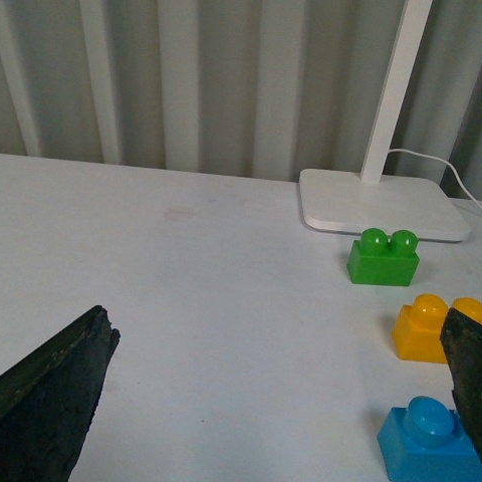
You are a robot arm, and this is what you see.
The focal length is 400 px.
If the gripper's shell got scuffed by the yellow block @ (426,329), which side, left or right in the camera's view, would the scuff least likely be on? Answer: left
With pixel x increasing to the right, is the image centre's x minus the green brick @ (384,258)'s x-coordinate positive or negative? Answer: negative
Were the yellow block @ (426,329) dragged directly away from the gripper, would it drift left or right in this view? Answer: right
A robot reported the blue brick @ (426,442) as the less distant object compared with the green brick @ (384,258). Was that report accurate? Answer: yes
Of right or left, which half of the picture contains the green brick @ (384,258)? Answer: right
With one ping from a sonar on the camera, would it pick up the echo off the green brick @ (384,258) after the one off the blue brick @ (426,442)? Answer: yes
